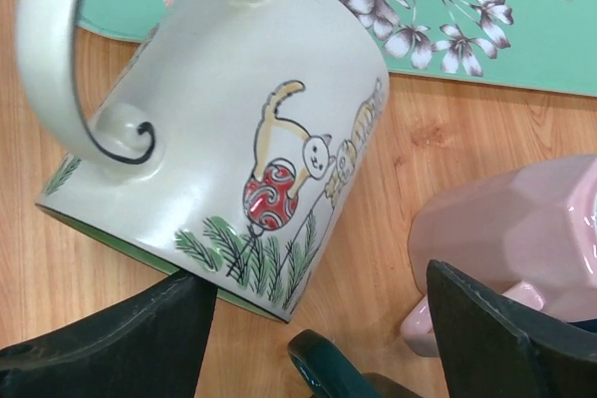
> Looking at the green tray at (560, 38), would the pink mug have to come closer to the camera or go farther from it to end up there?
(A) farther
(B) closer
A
> Can you confirm whether the gripper is to the right of the green tray at (560, 38)?
(A) Yes
(B) No
B
> Tell me: which way should the gripper move sideways to line up with the pink mug, left or right?
(A) right
(B) left
A
> If the green tray at (560, 38) were slid to the pink mug, which way would it move in the image, down or up?
(A) down
(B) up
A
